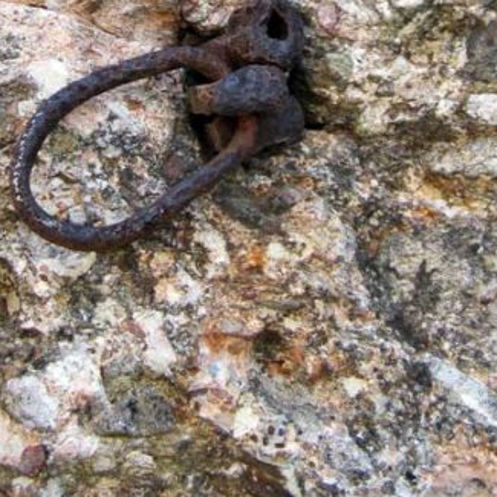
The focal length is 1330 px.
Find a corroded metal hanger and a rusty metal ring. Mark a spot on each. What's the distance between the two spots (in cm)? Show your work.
Corroded metal hanger: at (224, 98), depth ≈ 48.6 cm
Rusty metal ring: at (162, 202), depth ≈ 47.7 cm
Offset across the image ≈ 4.3 cm
Depth offset = 48.6 - 47.7 = 0.9 cm
Distance = √(offset across the image² + depth offset²) = √(4.3² + 0.9²) = 4.4 cm
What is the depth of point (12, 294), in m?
0.487
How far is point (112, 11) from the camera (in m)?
0.526
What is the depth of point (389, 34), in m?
0.515
